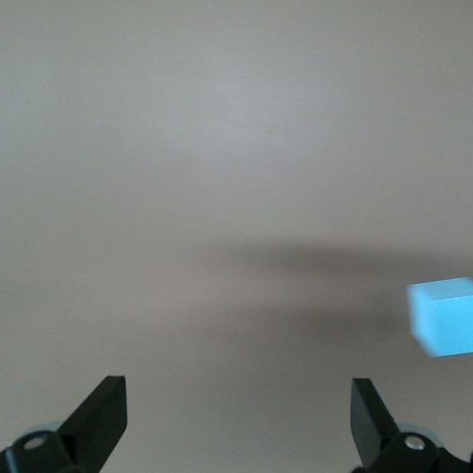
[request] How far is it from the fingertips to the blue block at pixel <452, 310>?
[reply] Straight-line range from the fingertips to the blue block at pixel <452, 310>: 28.8 cm.
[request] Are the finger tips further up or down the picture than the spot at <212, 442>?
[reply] The finger tips are further up in the picture.
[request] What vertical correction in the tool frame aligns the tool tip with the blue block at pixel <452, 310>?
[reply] The up/down offset of the blue block at pixel <452, 310> from the tool axis, in the gripper frame, is 2.5 cm down.
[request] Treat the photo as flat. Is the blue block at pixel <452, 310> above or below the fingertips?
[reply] In the photo, the blue block at pixel <452, 310> is above the fingertips.
